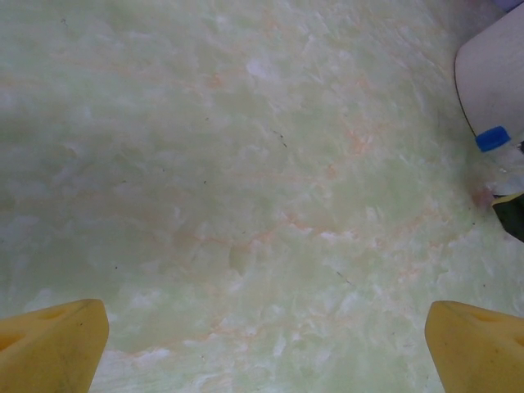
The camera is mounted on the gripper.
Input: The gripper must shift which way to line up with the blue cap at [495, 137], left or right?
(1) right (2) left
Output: (1)
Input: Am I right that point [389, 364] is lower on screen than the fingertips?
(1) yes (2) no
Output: (1)
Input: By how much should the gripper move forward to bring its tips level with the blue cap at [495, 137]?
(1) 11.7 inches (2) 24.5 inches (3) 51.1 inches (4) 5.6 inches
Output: (1)
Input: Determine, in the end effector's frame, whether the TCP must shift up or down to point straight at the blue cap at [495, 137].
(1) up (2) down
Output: (2)
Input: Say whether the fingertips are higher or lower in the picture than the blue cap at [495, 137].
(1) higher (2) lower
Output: (2)
